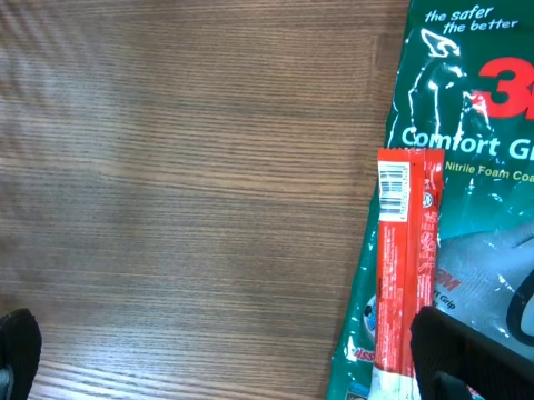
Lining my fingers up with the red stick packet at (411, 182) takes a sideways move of 9.7 centimetres to the right.
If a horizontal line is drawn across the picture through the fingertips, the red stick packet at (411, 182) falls above it.
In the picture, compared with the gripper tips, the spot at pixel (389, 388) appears lower.
